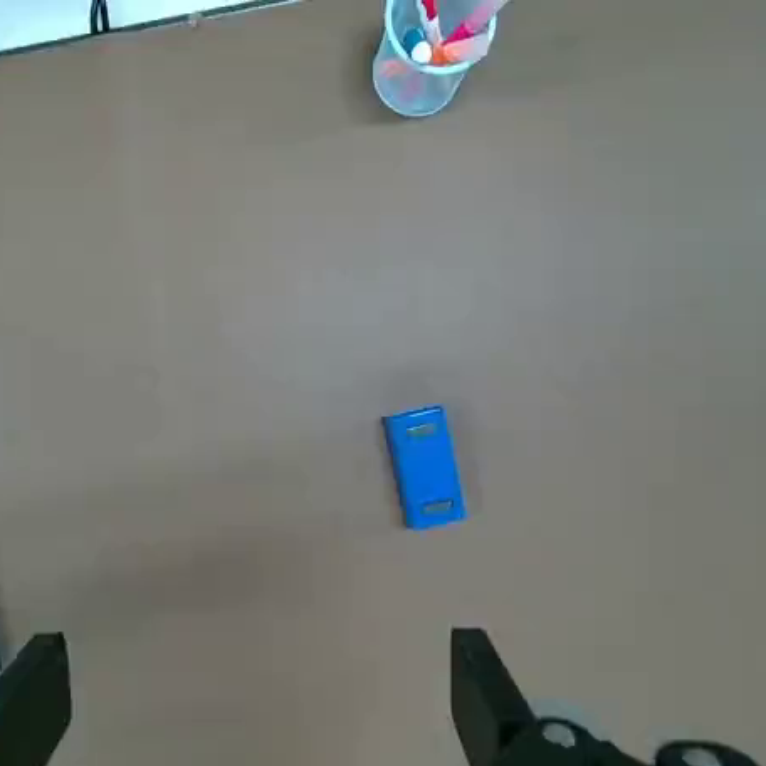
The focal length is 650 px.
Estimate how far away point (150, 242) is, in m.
0.62
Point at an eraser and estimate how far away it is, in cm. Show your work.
Location: (424, 467)
Endpoints: (413, 410), (439, 527)
Apparent span = √((439 - 413)² + (527 - 410)²) = 120 px
Physical span ≈ 11.1 cm
Distance = focal length · physical span / apparent span = 650 · 11.1 / 120 = 60.1 cm
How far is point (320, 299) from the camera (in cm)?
62.0
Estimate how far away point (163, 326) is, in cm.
62.1
